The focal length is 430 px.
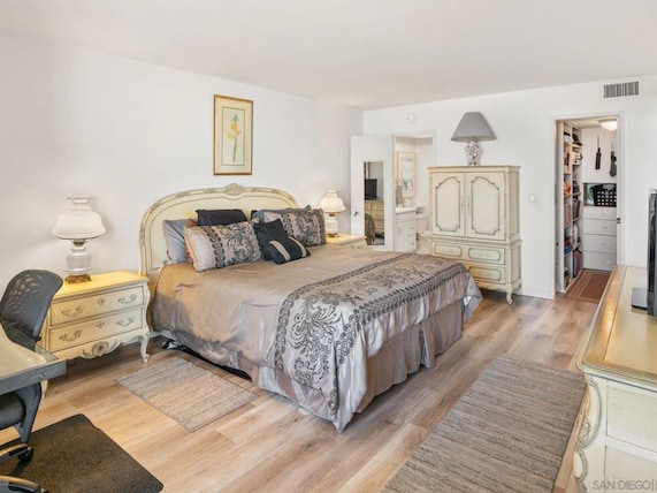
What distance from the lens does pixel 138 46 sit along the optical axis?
330 centimetres

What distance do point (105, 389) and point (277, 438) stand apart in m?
1.39

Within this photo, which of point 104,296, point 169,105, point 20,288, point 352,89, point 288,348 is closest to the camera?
point 20,288

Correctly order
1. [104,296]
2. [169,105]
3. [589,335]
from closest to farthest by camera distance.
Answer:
[589,335] → [104,296] → [169,105]

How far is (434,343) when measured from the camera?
136 inches

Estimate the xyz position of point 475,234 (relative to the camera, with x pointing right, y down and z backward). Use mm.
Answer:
(1803, -148, -5313)

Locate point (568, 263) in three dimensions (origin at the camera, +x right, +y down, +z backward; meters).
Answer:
(3.31, 0.23, -6.01)

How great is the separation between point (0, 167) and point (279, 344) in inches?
93.2

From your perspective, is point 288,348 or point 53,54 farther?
point 53,54

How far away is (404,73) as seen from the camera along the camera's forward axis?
166 inches

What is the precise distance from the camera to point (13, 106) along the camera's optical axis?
3003 millimetres

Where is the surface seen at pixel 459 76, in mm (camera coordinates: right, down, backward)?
(1326, -1721, -4380)

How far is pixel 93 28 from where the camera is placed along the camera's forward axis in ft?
9.49

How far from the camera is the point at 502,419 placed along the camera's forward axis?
262 centimetres

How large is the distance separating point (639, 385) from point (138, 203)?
370 cm

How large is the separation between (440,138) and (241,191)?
112 inches

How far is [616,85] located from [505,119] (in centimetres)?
111

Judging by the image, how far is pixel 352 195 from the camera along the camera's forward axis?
6009mm

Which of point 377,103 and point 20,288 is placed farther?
point 377,103

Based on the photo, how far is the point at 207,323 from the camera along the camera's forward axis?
3.21m

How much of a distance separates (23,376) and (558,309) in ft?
16.4

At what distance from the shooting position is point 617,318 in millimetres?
1877

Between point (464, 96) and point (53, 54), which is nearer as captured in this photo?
point (53, 54)
